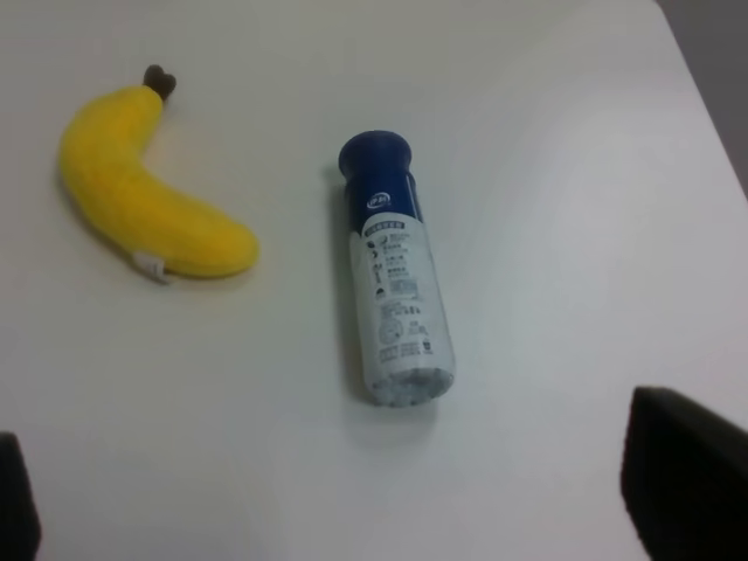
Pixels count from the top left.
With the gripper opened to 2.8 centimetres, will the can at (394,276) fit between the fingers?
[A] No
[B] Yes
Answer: A
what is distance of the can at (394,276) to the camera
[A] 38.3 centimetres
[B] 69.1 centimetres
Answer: A
